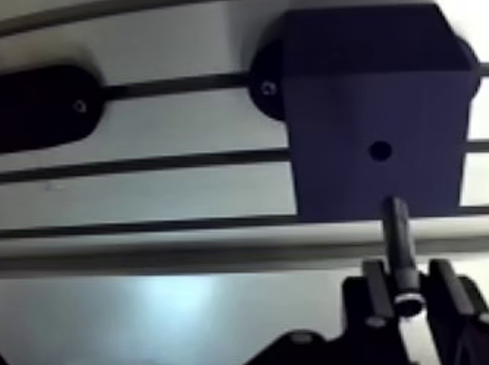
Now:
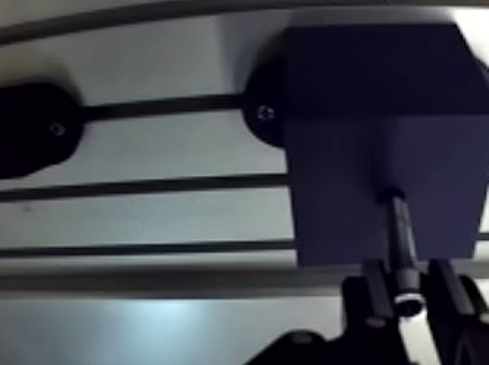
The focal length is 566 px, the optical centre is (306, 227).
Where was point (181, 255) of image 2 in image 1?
[192, 232]
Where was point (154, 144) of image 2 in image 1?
[169, 122]
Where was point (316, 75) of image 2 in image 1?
[312, 45]
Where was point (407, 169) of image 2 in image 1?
[393, 123]
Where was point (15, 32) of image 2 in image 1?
[44, 19]
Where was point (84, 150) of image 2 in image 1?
[104, 127]
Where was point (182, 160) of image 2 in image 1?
[194, 137]
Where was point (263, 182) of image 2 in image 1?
[267, 158]
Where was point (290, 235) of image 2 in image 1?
[293, 210]
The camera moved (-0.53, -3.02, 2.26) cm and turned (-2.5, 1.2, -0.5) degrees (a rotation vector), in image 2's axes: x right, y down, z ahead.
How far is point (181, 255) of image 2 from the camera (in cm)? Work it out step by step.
In image 1: (192, 232)
Lens distortion: small
With the camera's turn undone = (192, 232) rotated by (2.5, -1.2, 0.5) degrees = (180, 206)
Shift in y = 206 - 255 = -49 px
Pixels from centre = 206 - 227 = -21 px
Depth = (focal length · move down - pixels from centre · move ahead) / shift = (566 · (-3.02) - (-21) · 2.26) / (-49) = (-1709.32 - (-47.46)) / (-49) = -1661.86 / (-49) = 33.9 cm
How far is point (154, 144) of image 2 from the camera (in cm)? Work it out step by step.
In image 1: (169, 122)
Lens distortion: small
With the camera's turn undone = (169, 122) rotated by (2.5, -1.2, 0.5) degrees = (156, 94)
Shift in y = 94 - 144 = -50 px
Pixels from centre = 94 - 227 = -133 px
Depth = (focal length · move down - pixels from centre · move ahead) / shift = (566 · (-3.02) - (-133) · 2.26) / (-50) = (-1709.32 - (-300.58)) / (-50) = -1408.74 / (-50) = 28.2 cm
